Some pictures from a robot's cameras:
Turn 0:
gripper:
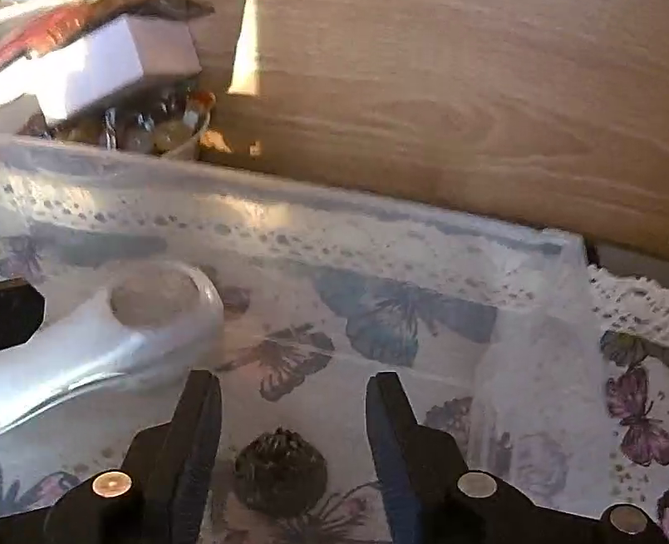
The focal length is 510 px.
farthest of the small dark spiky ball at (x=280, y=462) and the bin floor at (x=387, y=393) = The small dark spiky ball.
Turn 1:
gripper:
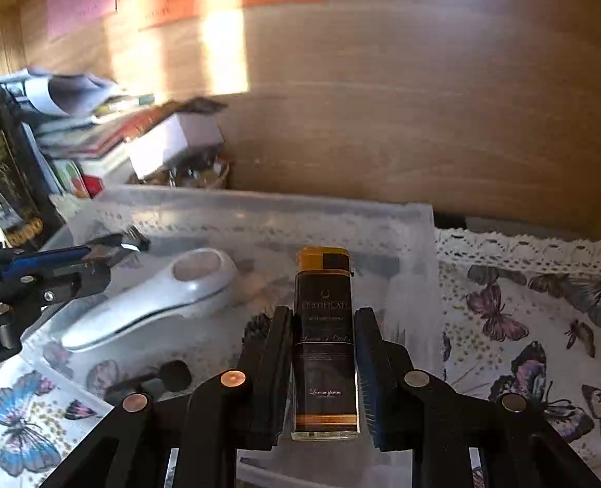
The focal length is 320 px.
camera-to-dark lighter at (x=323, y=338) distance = 11.2 cm.
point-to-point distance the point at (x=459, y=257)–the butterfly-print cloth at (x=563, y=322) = 10.5 cm.
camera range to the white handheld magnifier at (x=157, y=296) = 19.5 cm.
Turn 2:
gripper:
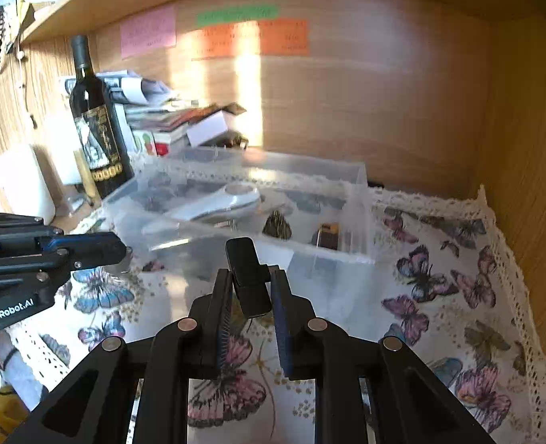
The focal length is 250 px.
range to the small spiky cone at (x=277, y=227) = 27.3 cm.
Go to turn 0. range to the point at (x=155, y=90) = 25.3 cm.
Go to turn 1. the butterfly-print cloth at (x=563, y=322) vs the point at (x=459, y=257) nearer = The butterfly-print cloth at (x=563, y=322).
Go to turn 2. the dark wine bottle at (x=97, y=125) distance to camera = 27.0 cm.
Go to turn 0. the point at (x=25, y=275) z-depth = 22.8 cm.
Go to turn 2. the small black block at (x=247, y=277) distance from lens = 12.4 cm.
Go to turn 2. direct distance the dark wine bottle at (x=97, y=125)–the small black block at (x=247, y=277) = 32.6 cm.
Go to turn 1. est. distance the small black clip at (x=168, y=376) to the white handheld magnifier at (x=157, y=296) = 5.3 cm.
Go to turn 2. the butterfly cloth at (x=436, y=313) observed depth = 19.1 cm.
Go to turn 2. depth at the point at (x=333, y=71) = 32.1 cm.
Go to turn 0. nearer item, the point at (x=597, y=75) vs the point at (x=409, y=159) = The point at (x=597, y=75).
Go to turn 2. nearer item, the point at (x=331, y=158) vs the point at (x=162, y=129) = The point at (x=162, y=129).
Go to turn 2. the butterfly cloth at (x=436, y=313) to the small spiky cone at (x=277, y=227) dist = 19.6 cm.
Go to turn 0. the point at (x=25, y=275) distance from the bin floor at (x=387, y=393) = 20.9 cm.
